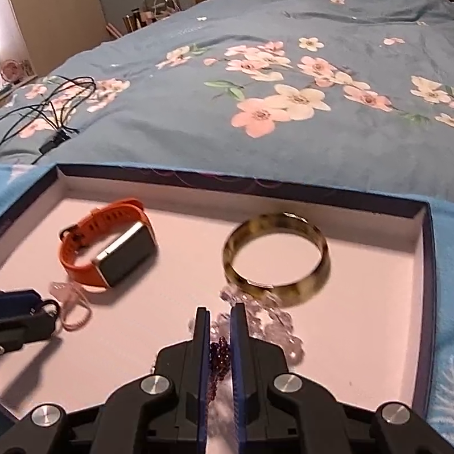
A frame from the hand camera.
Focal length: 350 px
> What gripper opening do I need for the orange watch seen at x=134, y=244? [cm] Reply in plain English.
To fit around the orange watch seen at x=134, y=244, the fingers should spread 6.2cm.
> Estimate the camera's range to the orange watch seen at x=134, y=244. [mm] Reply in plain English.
The estimated depth of the orange watch seen at x=134, y=244 from the camera is 211mm.
